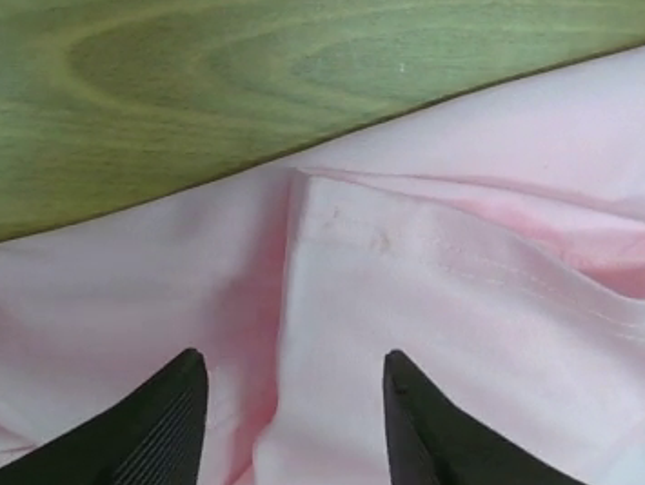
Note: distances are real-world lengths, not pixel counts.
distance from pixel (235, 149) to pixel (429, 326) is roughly 7.5 centimeters
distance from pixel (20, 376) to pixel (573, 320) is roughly 15.9 centimeters
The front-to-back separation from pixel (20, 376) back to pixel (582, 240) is 4.9 centimeters.
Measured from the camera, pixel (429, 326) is 20.7 centimeters away.
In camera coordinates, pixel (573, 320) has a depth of 22.0 centimeters.
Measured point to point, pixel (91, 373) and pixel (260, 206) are 6.1 centimeters apart.
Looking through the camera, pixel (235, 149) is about 19.3 centimeters away.
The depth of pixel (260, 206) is 18.9 centimeters.
